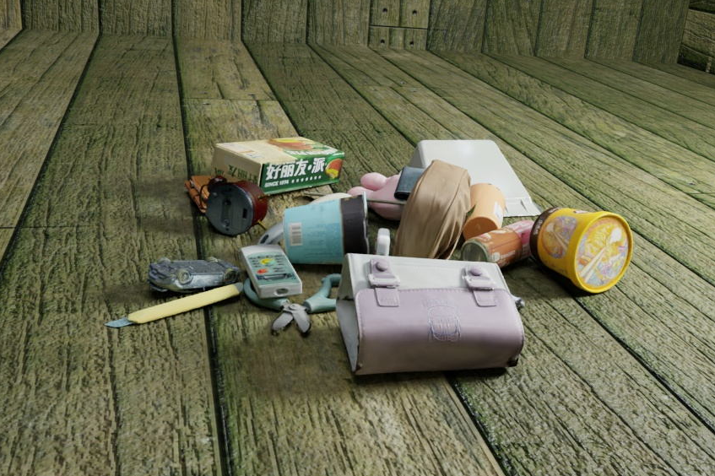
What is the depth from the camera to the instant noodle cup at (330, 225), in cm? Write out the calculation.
Opposite edges: (283, 229), (367, 229)
Real size parallel to the image plane ≈ 12.1 cm
Size in pixels = 367 − 283 = 84 px
Focal length ≈ 770 px
Depth = focal length × real size ÷ size in pixels = 770 × 12.1 ÷ 84 = 110.9 cm
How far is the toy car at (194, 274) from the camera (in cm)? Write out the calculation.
Opposite edges: (147, 276), (240, 274)
Real size parallel to the image plane ≈ 12.1 cm
Size in pixels = √((240 − 147)² + (276 − 274)²) = 93 px
Depth = focal length × real size ÷ size in pixels = 770 × 12.1 ÷ 93 = 100.2 cm
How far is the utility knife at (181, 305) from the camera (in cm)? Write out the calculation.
Opposite edges: (107, 326), (242, 288)
Real size parallel to the image plane ≈ 17.3 cm
Size in pixels = √((242 − 107)² + (326 − 288)²) = 140 px
Depth = focal length × real size ÷ size in pixels = 770 × 17.3 ÷ 140 = 95.2 cm
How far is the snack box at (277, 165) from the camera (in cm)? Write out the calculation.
Opposite edges: (210, 172), (343, 160)
Real size parallel to the image plane ≈ 23.9 cm
Size in pixels = √((343 − 210)² + (172 − 160)²) = 134 px
Depth = focal length × real size ÷ size in pixels = 770 × 23.9 ÷ 134 = 137.3 cm
